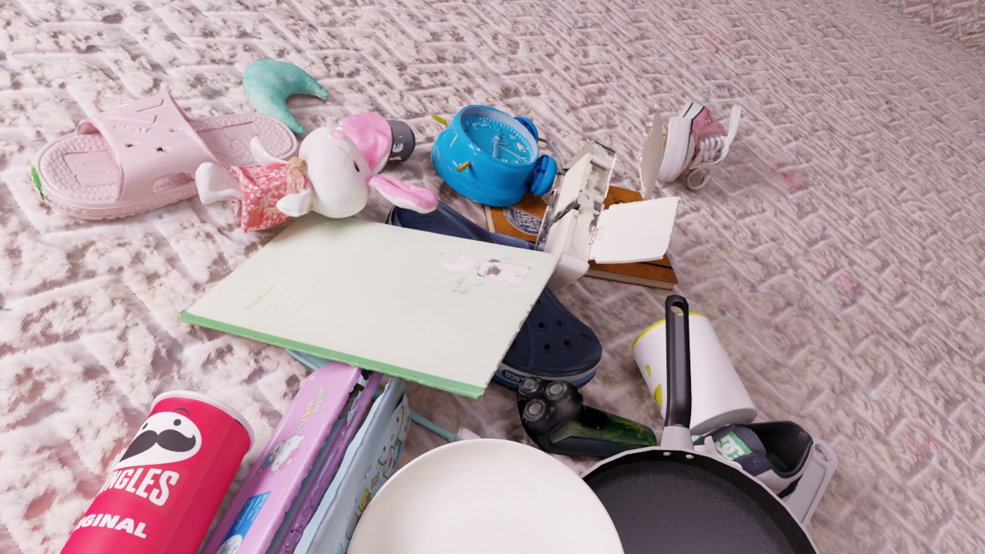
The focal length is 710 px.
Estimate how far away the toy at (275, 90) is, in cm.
76.1
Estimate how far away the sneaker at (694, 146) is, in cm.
99.8
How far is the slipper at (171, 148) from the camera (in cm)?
63.0
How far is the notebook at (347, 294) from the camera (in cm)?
56.9
